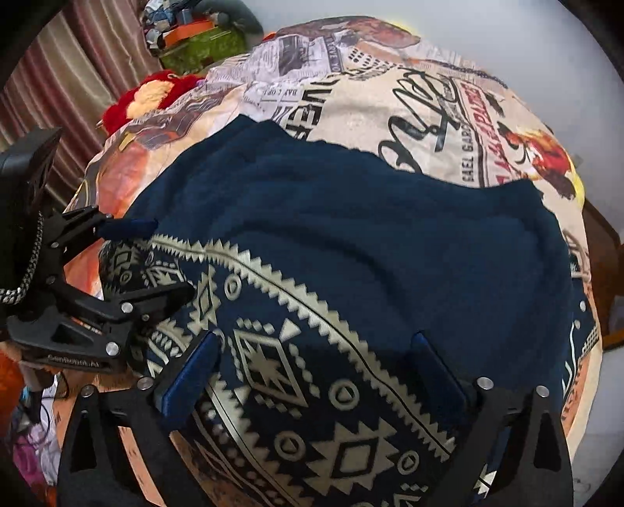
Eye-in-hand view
Give me the depth of the point at x=143, y=133.
[a] 190 millimeters [b] 284 millimeters
Answer: [b]
dist the point at x=252, y=84 to the point at x=403, y=86?
[a] 239 millimeters [b] 389 millimeters
Answer: [a]
Which of the point at x=421, y=145 and the point at x=297, y=116 is the camera farther from?
[a] the point at x=421, y=145 [b] the point at x=297, y=116
Answer: [b]
Check whether the distance from the camera to the point at x=252, y=84 exceeds 150 millimeters.
[a] Yes [b] No
Answer: [a]
Report the point-to-point distance between the point at x=297, y=116 and the point at x=143, y=133.
[a] 183 millimeters [b] 272 millimeters
Answer: [b]
